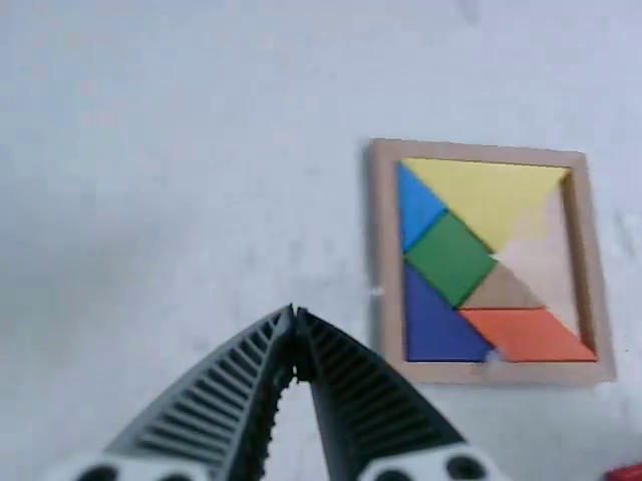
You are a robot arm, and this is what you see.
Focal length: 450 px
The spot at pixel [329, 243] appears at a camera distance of 224 mm.
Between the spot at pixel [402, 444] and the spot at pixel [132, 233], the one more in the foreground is the spot at pixel [402, 444].
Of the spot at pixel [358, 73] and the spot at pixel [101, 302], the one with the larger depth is the spot at pixel [358, 73].
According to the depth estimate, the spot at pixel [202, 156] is 222 mm from the camera.
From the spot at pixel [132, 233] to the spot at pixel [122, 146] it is 43 mm.
